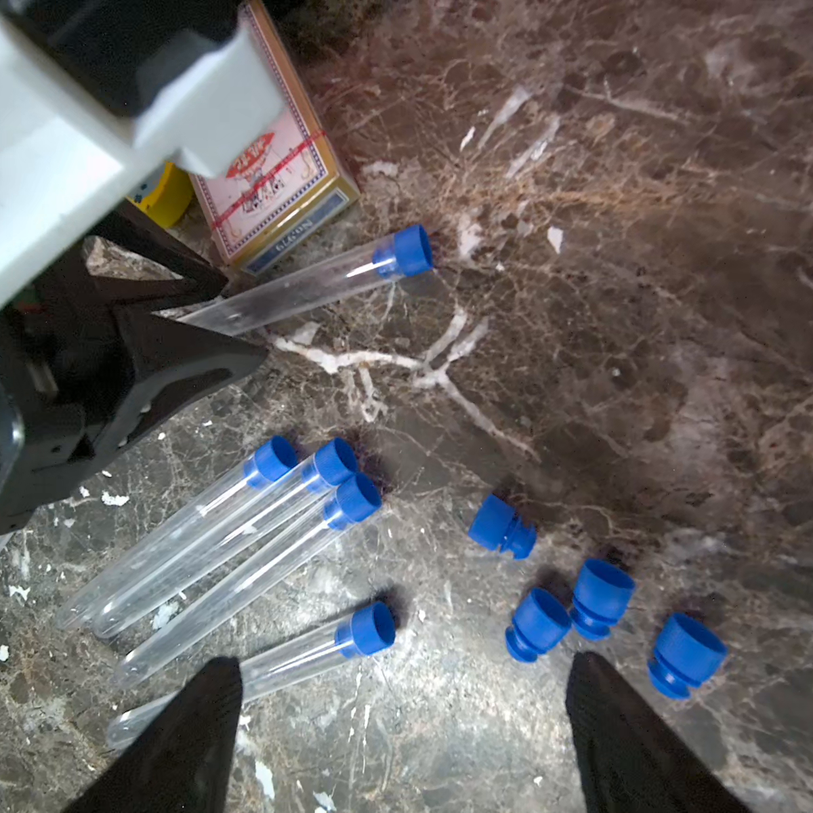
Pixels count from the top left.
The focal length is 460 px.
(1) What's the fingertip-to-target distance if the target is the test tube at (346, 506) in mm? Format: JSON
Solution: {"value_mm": 78}
